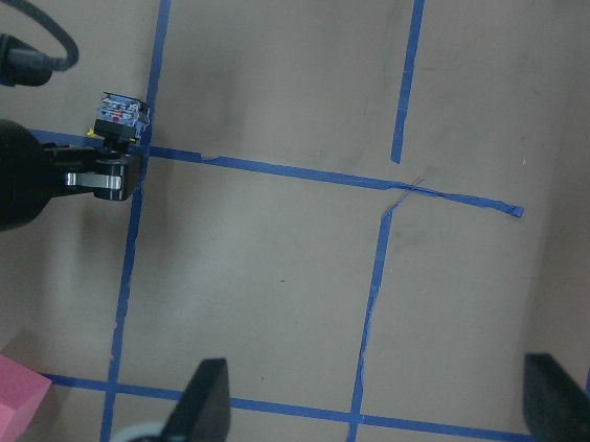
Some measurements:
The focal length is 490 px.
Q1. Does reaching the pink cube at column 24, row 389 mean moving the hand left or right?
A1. Looks like left.

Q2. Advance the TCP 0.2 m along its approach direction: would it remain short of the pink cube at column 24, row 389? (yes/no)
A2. yes

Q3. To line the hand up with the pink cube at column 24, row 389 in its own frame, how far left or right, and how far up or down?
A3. It's 0.302 m left and 0.152 m down in the gripper's frame.

